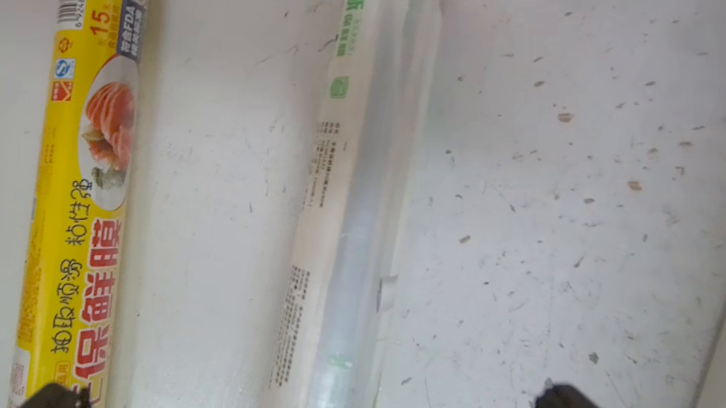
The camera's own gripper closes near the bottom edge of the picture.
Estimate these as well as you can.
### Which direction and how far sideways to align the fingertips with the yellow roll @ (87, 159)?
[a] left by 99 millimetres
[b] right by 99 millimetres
a

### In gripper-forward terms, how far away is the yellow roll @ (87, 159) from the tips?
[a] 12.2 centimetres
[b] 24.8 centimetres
a

